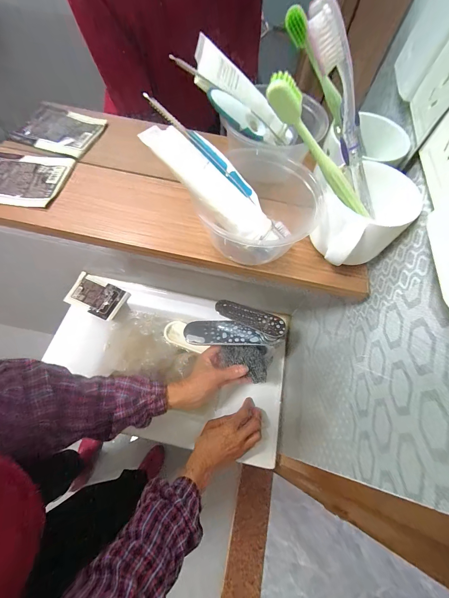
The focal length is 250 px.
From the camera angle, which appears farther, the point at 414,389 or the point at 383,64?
the point at 383,64

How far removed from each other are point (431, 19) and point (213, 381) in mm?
476

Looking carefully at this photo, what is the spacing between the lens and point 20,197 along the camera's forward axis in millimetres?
271

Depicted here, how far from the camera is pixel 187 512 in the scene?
13.41 inches

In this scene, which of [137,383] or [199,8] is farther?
[199,8]

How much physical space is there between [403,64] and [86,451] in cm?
137.0

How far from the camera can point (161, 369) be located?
560mm

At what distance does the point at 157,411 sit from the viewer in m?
0.381

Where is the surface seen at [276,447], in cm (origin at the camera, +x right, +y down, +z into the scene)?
(9.8, 27.9, 47.0)

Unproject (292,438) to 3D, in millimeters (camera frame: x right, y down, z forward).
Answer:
(126, 261, 467)

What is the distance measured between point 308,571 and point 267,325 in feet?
3.698

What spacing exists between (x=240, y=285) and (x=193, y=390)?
0.260 metres

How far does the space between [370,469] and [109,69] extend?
2.904ft

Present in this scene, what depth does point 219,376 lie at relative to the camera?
40.7 centimetres

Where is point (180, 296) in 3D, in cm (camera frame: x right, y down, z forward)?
(-10.3, -0.6, 59.5)

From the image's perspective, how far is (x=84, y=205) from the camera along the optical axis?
0.908ft

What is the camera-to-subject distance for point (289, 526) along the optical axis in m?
1.023

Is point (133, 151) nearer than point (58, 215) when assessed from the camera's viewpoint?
No

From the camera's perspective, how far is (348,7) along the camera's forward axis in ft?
2.318

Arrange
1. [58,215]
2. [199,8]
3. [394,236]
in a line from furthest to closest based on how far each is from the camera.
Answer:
[199,8] > [58,215] > [394,236]

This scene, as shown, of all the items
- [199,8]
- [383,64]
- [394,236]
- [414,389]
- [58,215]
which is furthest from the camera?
[199,8]

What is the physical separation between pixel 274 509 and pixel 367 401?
45.23 inches

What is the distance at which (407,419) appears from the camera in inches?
7.31
